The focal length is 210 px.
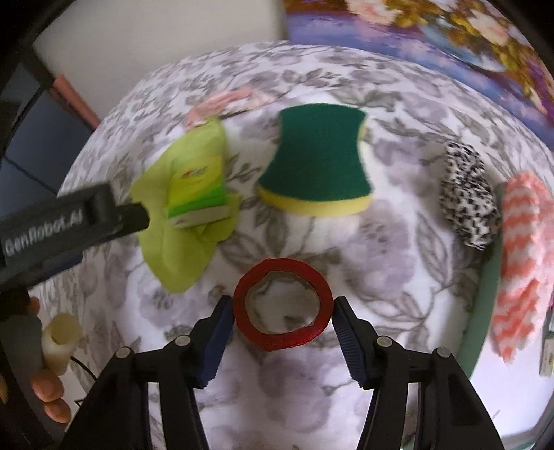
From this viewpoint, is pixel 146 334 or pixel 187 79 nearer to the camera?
pixel 146 334

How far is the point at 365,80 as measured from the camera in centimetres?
19.5

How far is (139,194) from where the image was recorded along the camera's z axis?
0.188m

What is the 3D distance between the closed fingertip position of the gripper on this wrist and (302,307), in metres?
0.016

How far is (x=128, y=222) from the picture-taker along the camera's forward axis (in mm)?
100

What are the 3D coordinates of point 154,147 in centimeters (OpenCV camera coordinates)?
(-16.6, -12.7, 22.5)

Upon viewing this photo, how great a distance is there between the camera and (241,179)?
0.177 m

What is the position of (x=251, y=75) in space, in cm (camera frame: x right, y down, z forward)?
(-4.3, -24.7, 23.9)

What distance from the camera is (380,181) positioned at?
0.151 meters

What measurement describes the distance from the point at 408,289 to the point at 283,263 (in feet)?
0.287

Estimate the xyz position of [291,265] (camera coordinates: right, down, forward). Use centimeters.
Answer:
(0.6, 1.2, 12.0)

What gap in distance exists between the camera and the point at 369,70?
201 mm

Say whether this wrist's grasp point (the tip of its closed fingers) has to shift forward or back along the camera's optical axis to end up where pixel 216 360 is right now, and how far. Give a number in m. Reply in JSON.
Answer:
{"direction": "back", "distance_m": 0.050}

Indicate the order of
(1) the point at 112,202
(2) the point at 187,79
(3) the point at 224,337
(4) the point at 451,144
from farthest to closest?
(2) the point at 187,79 > (4) the point at 451,144 > (3) the point at 224,337 > (1) the point at 112,202

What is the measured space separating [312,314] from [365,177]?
0.310 ft

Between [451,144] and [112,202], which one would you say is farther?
[451,144]

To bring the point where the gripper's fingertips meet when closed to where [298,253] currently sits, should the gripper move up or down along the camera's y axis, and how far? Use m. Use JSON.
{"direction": "up", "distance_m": 0.030}

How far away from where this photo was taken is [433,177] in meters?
0.142

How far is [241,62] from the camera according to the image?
26.6cm

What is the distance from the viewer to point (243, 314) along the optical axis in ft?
0.366

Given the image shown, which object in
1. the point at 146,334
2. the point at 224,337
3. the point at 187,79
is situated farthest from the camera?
the point at 187,79

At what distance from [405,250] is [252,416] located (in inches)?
6.39

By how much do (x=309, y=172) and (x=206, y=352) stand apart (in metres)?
0.117

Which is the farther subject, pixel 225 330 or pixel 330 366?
pixel 330 366

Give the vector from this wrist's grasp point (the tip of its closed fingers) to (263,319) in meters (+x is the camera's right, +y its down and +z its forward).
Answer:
(-0.013, 0.014, 0.009)

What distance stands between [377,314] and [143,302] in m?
0.193

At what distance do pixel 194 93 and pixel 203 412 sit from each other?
402 mm
